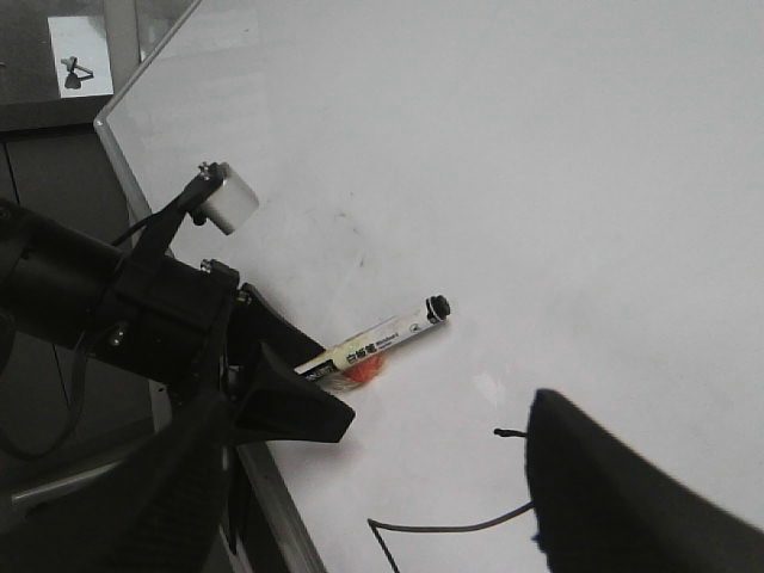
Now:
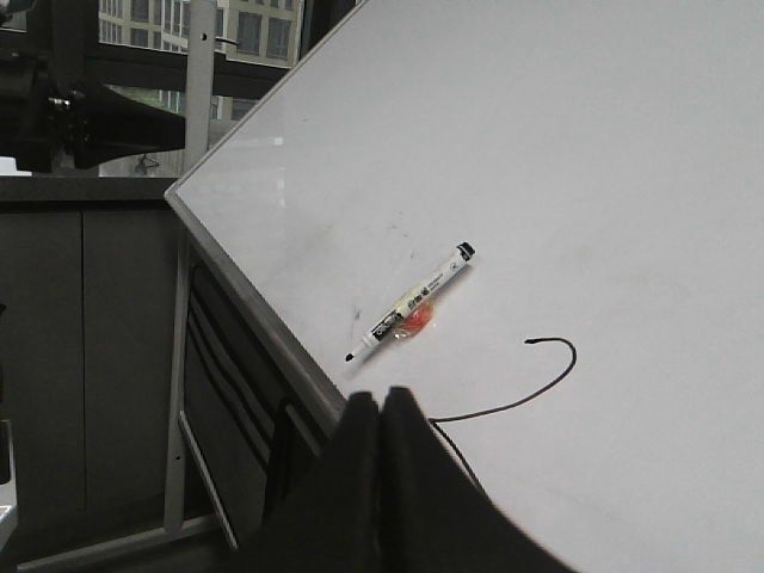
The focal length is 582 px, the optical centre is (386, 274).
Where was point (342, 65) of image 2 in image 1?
out of view
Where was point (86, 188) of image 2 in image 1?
[4, 116]
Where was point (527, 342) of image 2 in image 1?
[497, 432]
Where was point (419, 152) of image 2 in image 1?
[380, 102]
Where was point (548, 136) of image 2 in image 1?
[549, 101]
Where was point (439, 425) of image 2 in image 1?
[381, 533]
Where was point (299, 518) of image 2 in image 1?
on the gripper
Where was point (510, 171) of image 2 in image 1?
[493, 151]
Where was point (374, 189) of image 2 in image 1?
[322, 151]
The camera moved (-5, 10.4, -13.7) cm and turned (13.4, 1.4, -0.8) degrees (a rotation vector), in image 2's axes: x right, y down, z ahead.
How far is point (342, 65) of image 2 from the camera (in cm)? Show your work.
In image 1: out of view, so can't triangulate
Estimated depth: about 85.9 cm
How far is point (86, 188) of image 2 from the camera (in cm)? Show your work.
In image 1: (4, 116)
Lens distortion: small
Without the rotation = (4, 116) rotated by (-13.4, -1.4, 0.8) degrees = (-1, 249)
Parallax in x = -1 - 86 = -87 px
Pixels from centre = -1 - 386 = -387 px
Depth = (focal length * move right - pixels from centre * move ahead) / parallax = (582 * (-5) - (-387) * (-13.7)) / (-87) = (-2910 - 5301.9) / (-87) = -8211.9 / (-87) = 94.4 cm
